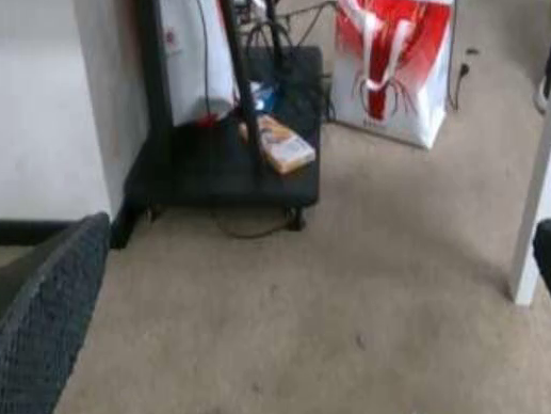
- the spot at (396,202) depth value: 45.7 in
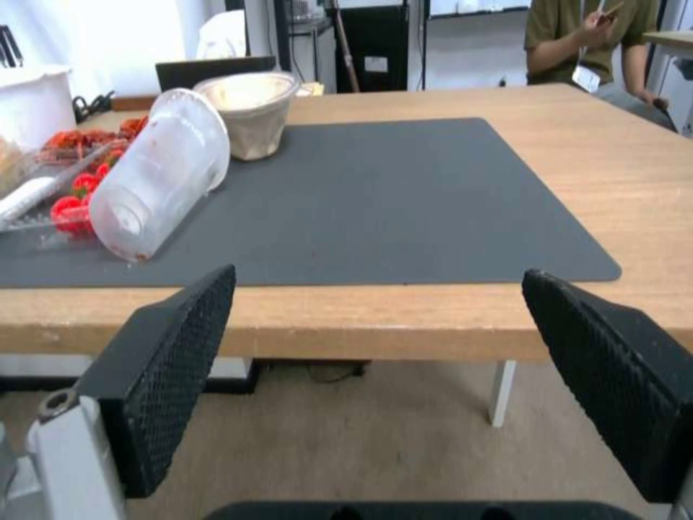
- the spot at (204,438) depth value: 41.3 in
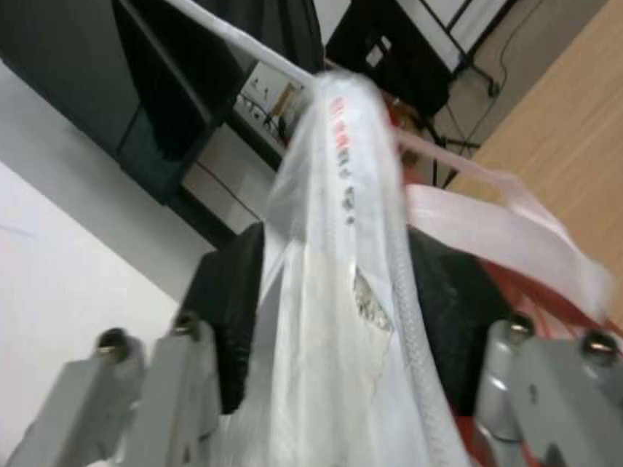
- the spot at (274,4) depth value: 40.2 in
